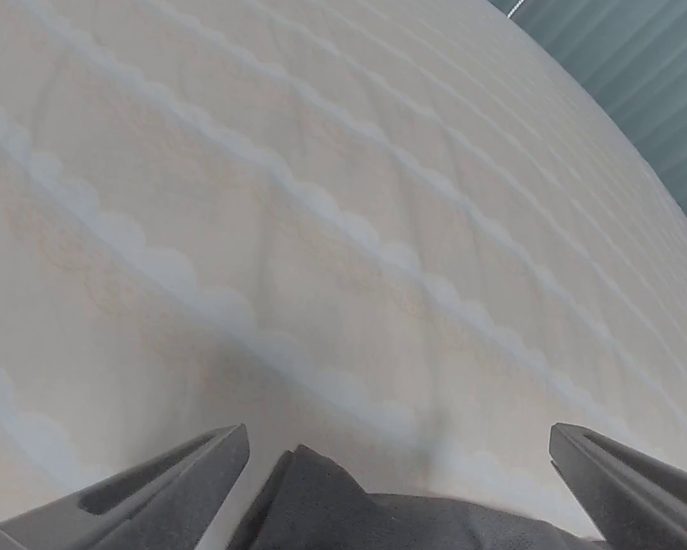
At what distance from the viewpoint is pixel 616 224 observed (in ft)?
1.158

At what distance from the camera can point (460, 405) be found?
0.151m

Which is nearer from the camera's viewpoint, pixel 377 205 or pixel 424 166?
pixel 377 205

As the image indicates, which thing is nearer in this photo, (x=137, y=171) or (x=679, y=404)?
(x=137, y=171)

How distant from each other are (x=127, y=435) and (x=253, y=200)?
4.41 inches

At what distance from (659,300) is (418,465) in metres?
0.451

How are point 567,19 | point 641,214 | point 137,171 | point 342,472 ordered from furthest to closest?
point 567,19 > point 641,214 > point 137,171 > point 342,472

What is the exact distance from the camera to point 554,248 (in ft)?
0.823

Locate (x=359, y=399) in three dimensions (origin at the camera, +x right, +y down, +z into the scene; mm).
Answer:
(6, 53, 135)

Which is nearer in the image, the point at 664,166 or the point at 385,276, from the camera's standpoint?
the point at 385,276

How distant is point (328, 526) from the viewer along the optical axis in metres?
0.100

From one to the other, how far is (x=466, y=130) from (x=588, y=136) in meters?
0.448

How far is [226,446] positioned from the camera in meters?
0.088

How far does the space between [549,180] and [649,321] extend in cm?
21.5

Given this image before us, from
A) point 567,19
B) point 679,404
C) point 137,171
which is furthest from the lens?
point 567,19

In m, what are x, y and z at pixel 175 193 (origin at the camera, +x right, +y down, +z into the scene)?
(-0.078, -0.037, 0.144)

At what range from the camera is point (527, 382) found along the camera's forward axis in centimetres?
17.4

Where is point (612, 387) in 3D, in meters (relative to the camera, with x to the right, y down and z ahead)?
(0.217, 0.095, 0.206)

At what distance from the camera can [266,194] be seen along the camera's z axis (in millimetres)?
162

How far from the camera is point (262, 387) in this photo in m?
0.123

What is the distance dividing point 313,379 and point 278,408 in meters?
0.018

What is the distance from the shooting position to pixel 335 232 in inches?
6.61

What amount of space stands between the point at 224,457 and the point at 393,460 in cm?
7.4
